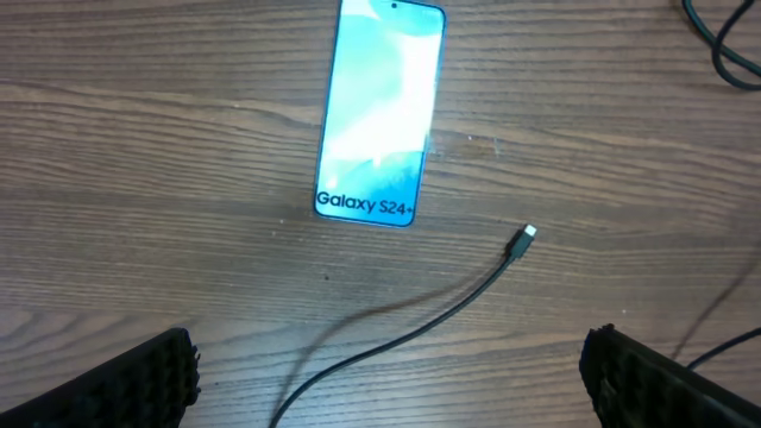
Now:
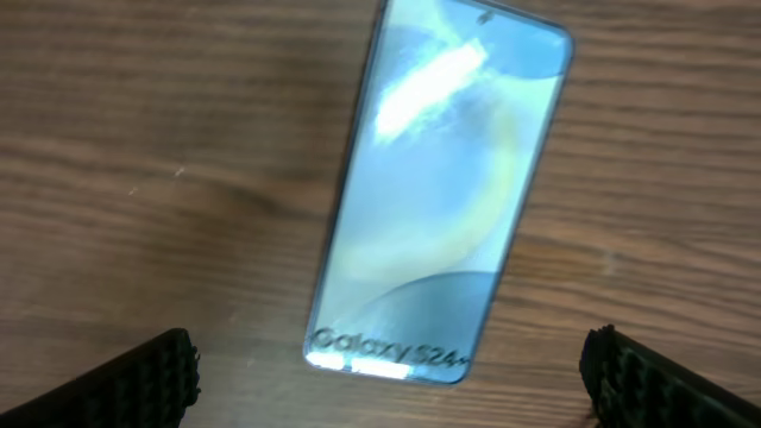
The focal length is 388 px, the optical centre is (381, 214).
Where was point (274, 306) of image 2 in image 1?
[293, 183]
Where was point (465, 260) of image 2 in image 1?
[403, 144]
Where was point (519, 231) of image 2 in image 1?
[435, 127]
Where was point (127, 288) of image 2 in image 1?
[210, 176]
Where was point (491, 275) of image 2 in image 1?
[420, 153]
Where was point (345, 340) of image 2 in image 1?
[336, 199]
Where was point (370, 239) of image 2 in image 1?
[345, 134]
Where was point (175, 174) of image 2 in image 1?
[235, 106]
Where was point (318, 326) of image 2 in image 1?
[318, 190]
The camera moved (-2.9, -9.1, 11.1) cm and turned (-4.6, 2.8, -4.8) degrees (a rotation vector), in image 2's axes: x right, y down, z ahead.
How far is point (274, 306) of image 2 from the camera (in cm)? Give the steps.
In image 1: (293, 183)
Lens distortion: small
Corrected for the turn = (293, 183) rotated by (4.6, -2.8, 4.8) degrees = (276, 143)
Disparity in y = 143 - 306 = -163 px
Pixels from centre = 143 - 214 = -71 px
Depth = (focal length · move down - pixels from centre · move ahead) / disparity = (388 · (-9.1) - (-71) · 11.1) / (-163) = (-3530.8 - (-788.1)) / (-163) = -2742.7 / (-163) = 16.8 cm
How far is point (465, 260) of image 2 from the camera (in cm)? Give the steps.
In image 1: (403, 144)
Lens distortion: small
Corrected for the turn = (403, 144) rotated by (4.6, -2.8, 4.8) degrees = (391, 113)
Disparity in y = 113 - 260 = -147 px
Pixels from centre = 113 - 214 = -101 px
Depth = (focal length · move down - pixels from centre · move ahead) / disparity = (388 · (-9.1) - (-101) · 11.1) / (-147) = (-3530.8 - (-1121.1)) / (-147) = -2409.7 / (-147) = 16.4 cm
